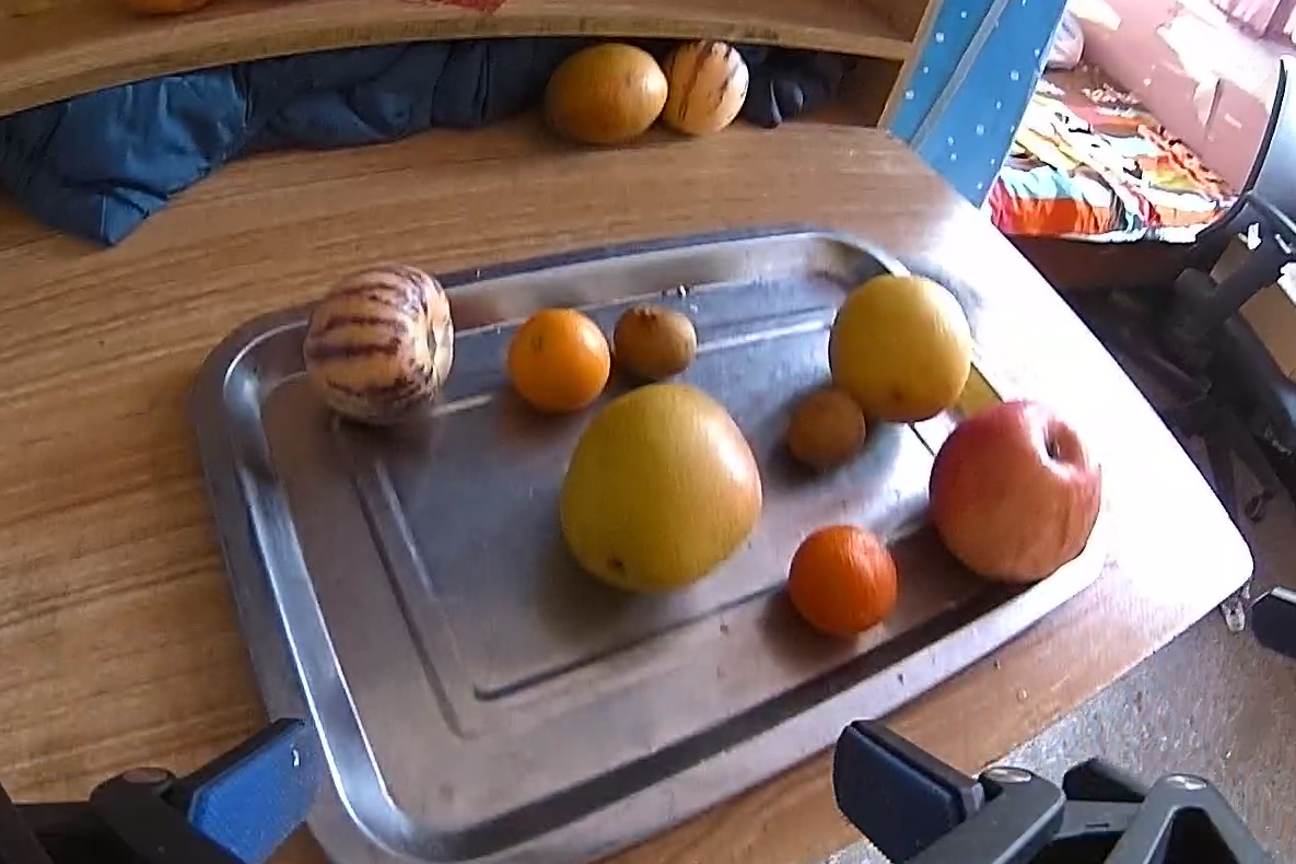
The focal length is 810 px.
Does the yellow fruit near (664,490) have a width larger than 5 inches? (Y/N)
N
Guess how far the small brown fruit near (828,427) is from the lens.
10.8 inches
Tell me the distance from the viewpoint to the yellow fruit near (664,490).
8.4 inches
